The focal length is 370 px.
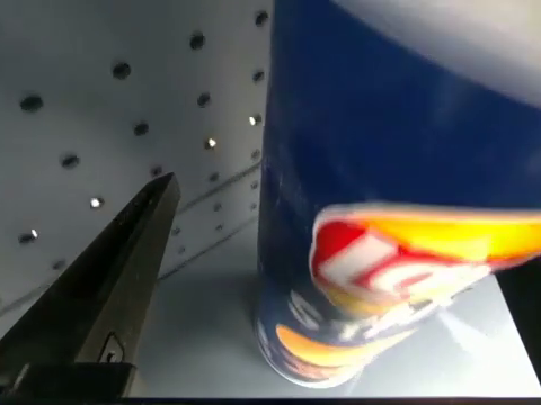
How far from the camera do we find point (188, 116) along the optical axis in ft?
0.429

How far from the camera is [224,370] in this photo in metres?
0.180

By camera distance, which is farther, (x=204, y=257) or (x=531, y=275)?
(x=204, y=257)

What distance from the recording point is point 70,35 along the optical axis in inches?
3.48

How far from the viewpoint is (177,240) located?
0.190 m

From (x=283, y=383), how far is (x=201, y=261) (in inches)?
3.00

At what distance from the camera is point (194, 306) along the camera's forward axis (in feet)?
0.641

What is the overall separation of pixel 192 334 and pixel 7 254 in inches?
3.56

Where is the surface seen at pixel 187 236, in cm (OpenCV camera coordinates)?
(-4.2, 1.8, 19.4)

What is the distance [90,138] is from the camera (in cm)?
11.4

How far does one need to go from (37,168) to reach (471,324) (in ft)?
0.707

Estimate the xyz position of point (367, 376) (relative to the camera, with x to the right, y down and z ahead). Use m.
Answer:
(0.049, 0.088, 0.186)

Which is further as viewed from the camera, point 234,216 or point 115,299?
point 234,216

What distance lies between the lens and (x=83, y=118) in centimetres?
10.7

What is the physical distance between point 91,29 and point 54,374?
2.92 inches

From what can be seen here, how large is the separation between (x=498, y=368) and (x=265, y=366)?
0.410 ft

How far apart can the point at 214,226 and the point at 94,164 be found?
0.089m

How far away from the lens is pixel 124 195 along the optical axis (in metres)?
0.142

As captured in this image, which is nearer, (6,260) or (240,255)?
(6,260)

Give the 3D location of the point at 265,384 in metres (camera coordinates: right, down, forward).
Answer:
(-0.002, 0.088, 0.180)

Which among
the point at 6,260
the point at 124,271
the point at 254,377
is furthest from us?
the point at 254,377

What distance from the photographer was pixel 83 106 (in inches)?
4.09

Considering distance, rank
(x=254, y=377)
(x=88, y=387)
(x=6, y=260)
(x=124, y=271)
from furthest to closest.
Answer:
1. (x=254, y=377)
2. (x=6, y=260)
3. (x=124, y=271)
4. (x=88, y=387)
